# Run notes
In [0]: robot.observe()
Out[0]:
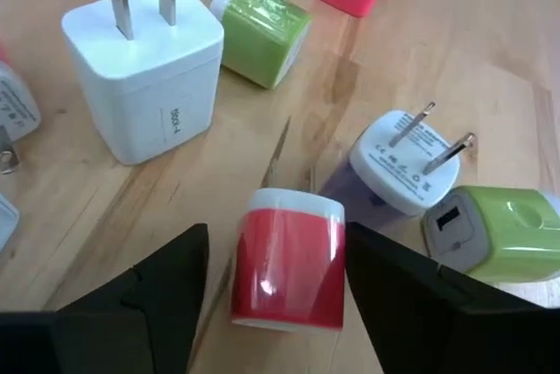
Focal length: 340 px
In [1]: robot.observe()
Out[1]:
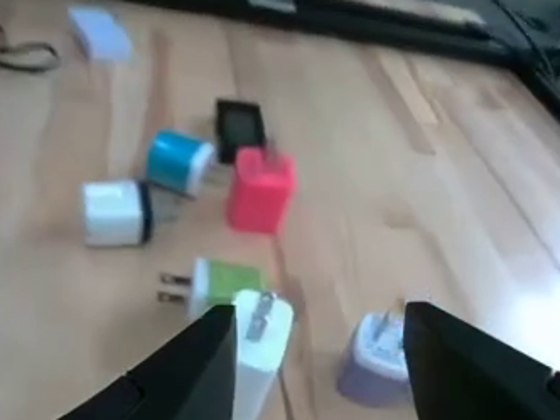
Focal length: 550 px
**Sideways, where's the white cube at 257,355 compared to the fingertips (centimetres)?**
The TCP must translate sideways to align with the white cube at 257,355, by 2.1 cm to the left.

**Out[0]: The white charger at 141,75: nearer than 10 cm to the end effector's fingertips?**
Yes

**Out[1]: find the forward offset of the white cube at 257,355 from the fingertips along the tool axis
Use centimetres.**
Looking down the gripper's axis, the fingertips are behind the white cube at 257,355 by 9.5 cm.

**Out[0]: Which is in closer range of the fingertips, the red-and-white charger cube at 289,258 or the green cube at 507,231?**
For the red-and-white charger cube at 289,258 versus the green cube at 507,231, the item nearer the tool tip is the red-and-white charger cube.

